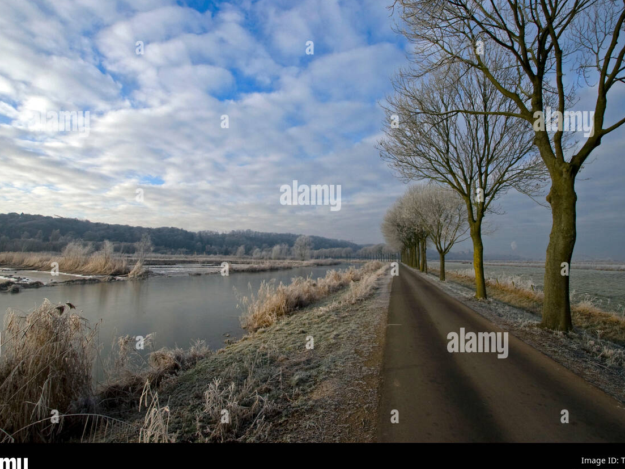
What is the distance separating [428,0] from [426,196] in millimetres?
24536

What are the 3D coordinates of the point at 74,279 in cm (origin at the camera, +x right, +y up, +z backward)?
(-1991, -376, -2495)

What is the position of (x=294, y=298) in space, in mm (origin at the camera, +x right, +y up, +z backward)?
(-849, -3058, -14448)

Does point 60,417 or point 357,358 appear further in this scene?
point 357,358

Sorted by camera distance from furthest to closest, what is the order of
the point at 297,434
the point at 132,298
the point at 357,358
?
the point at 132,298, the point at 357,358, the point at 297,434

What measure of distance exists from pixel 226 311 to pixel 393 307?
825 cm

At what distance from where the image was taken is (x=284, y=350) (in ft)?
22.6

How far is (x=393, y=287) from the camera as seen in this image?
746 inches

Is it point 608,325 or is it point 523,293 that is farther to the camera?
point 523,293

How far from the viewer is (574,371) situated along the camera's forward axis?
4.94m

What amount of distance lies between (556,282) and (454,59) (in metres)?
6.84

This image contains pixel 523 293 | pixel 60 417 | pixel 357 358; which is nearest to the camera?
pixel 60 417

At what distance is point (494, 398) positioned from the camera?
399 cm

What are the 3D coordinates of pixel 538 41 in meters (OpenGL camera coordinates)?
(6.03, 5.14, -7.77)

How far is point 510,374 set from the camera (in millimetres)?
4854

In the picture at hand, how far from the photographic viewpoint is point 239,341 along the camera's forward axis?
9.42 meters

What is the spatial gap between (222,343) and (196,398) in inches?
210

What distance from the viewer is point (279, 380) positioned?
483cm

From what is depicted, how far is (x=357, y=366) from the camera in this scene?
17.5 feet

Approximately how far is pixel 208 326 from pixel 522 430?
36.4ft

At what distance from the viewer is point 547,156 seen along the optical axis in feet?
24.7

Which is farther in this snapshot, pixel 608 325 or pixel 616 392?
pixel 608 325

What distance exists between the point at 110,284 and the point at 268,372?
24.9 metres
